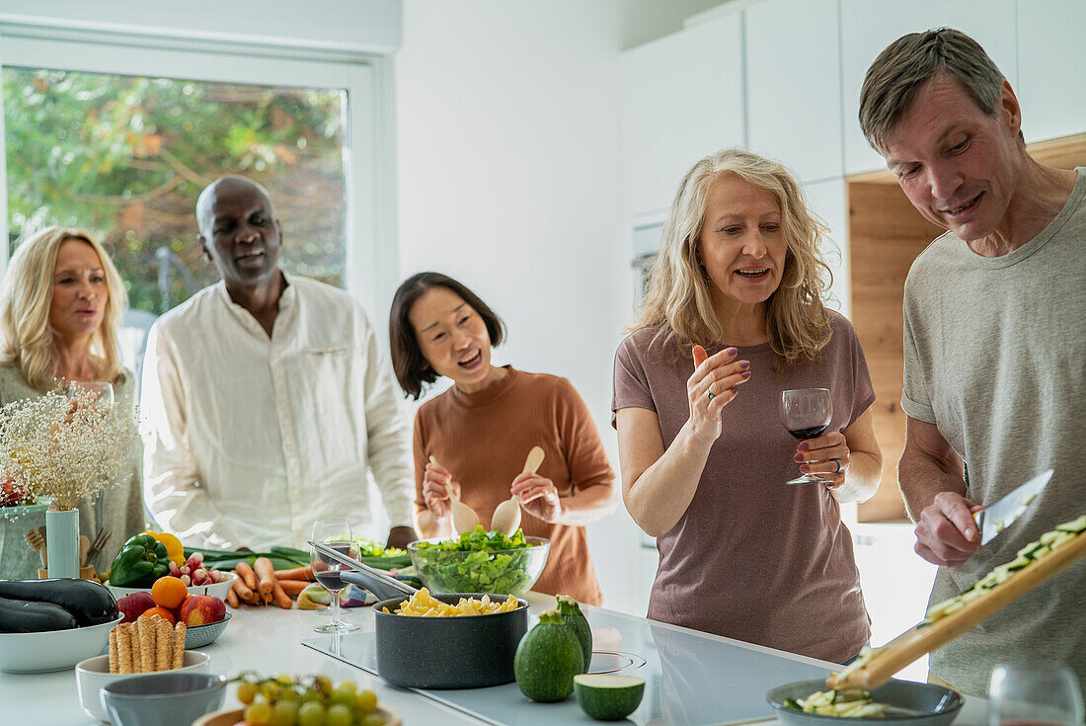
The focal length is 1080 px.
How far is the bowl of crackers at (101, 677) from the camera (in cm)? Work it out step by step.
Edge pixels: (86, 713), (202, 652)
True size ~ 17.2 cm
Size in the image = sqrt((202 - 86)**2 + (713 - 652)**2) = 131 px
Distance from the camera = focal length * true size / size in the image = 1080 * 17.2 / 131 = 141.8 cm
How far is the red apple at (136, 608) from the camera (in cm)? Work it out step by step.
Edge pixels: (119, 611), (151, 596)
True size ~ 6.2 cm
Size in the image = sqrt((151 - 119)**2 + (611 - 596)**2) = 35 px
Distance from the camera = focal length * true size / size in the image = 1080 * 6.2 / 35 = 191.3 cm
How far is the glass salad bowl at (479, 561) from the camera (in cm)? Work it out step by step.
Edge pixels: (409, 551), (548, 557)
True size ~ 25.2 cm
Size in the image = sqrt((548 - 409)**2 + (557 - 551)**2) = 139 px
Distance from the camera = focal length * true size / size in the image = 1080 * 25.2 / 139 = 195.8 cm
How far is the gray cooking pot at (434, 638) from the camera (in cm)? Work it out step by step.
Edge pixels: (340, 578), (527, 610)
True size ~ 26.8 cm
Size in the image = sqrt((527 - 340)**2 + (610 - 578)**2) = 190 px
Distance from the camera = focal length * true size / size in the image = 1080 * 26.8 / 190 = 152.3 cm
